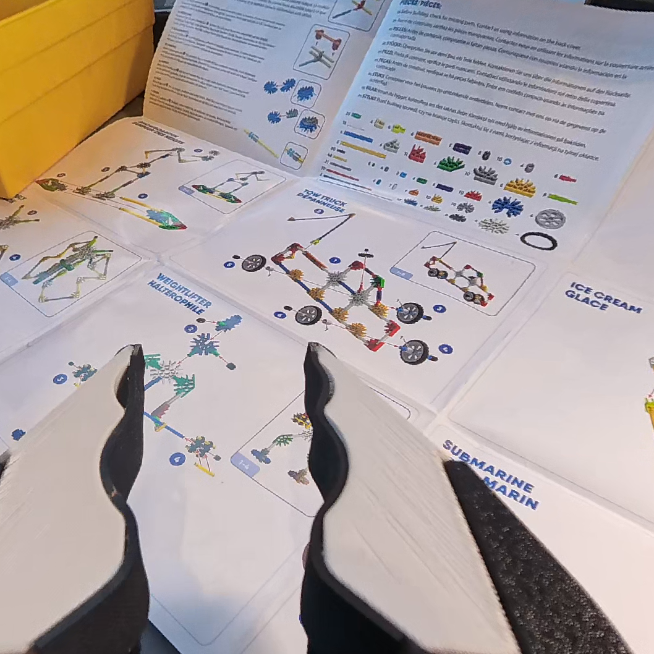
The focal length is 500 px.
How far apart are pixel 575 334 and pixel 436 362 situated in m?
0.075

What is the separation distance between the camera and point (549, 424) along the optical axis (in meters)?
0.234

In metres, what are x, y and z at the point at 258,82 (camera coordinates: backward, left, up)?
(-0.424, 0.060, 0.187)

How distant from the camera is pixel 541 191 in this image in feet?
1.149

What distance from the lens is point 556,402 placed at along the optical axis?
24.5cm

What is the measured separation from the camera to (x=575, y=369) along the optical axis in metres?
0.262

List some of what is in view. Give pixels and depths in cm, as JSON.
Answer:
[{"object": "large unfolded instruction sheet", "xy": [568, 449], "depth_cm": 22.3}, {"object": "bin", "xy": [54, 63], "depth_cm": 37.7}]

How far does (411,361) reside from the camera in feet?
0.850

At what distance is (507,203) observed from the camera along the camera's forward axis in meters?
0.354

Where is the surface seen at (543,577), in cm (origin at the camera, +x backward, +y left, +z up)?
(-7.4, -3.0, -3.7)

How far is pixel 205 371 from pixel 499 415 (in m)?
0.136

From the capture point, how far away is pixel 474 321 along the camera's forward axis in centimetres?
28.6

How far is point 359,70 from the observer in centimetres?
40.0
